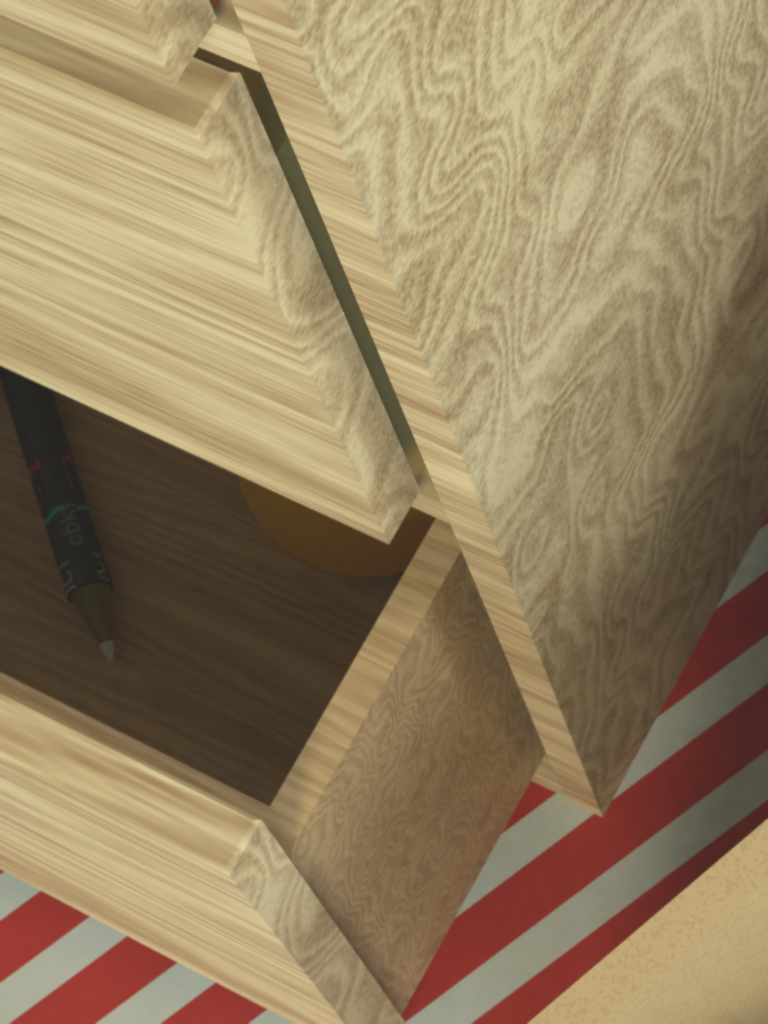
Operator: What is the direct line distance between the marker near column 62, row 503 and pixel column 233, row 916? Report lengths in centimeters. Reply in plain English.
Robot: distance from the marker near column 62, row 503 to pixel column 233, row 916 is roughly 17.8 centimeters
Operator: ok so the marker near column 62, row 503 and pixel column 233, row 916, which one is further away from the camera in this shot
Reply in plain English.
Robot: Between pixel column 233, row 916 and the marker near column 62, row 503, the one that lies farther from the camera is the marker near column 62, row 503.
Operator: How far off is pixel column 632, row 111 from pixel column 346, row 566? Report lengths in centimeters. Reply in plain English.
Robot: Pixel column 346, row 566 and pixel column 632, row 111 sit about 20.1 centimeters from each other.
